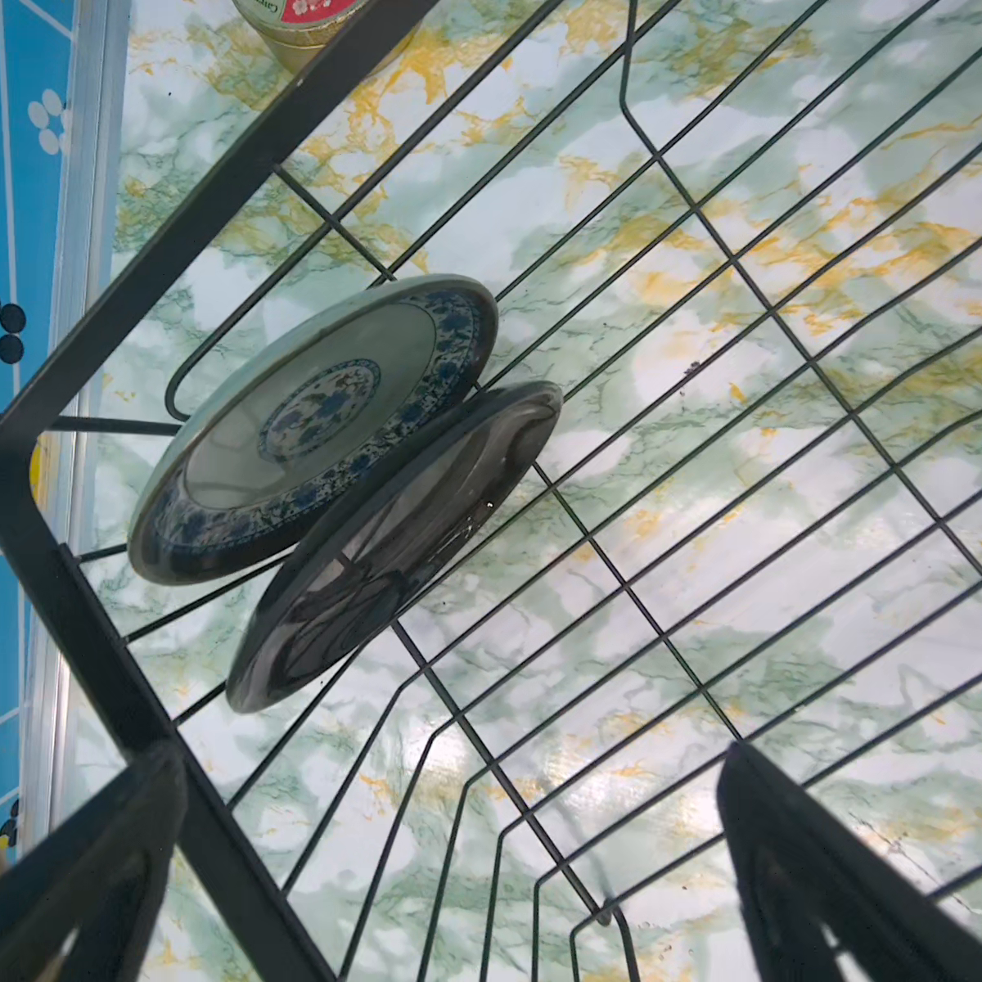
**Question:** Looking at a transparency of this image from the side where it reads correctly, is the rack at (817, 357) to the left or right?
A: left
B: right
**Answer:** B

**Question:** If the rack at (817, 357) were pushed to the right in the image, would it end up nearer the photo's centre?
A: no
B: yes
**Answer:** A

